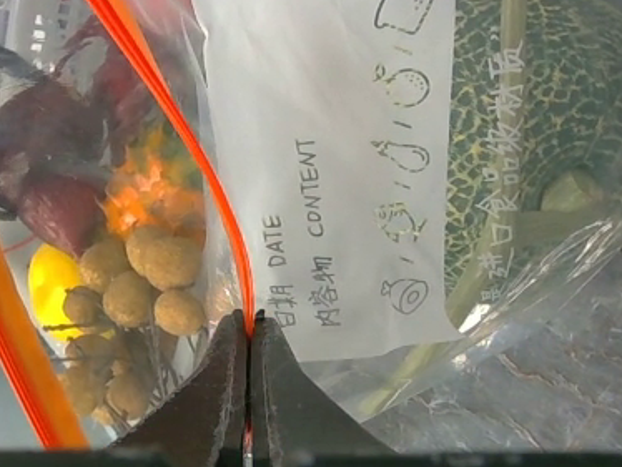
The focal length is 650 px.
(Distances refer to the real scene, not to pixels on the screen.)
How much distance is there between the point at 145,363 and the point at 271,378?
235 millimetres

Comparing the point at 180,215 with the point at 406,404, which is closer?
the point at 180,215

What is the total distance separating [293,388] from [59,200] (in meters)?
0.297

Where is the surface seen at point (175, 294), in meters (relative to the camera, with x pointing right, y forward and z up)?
(-0.063, 0.296, -0.028)

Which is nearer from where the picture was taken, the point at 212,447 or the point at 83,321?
the point at 212,447

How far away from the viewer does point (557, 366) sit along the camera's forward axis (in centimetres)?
30.7

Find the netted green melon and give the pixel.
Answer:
(554, 125)

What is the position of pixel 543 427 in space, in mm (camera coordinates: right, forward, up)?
(109, 314, -92)

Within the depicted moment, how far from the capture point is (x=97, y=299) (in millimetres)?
333

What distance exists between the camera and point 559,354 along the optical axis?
1.006ft

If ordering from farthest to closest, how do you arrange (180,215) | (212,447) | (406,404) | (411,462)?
1. (406,404)
2. (180,215)
3. (212,447)
4. (411,462)

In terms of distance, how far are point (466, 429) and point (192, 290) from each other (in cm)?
16.0

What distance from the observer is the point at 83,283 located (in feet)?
1.115

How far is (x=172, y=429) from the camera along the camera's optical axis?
0.273 ft

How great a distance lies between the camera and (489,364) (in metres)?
0.330

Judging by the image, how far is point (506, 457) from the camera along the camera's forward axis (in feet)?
0.113

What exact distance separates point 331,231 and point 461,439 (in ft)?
0.748

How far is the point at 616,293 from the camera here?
28.9 centimetres
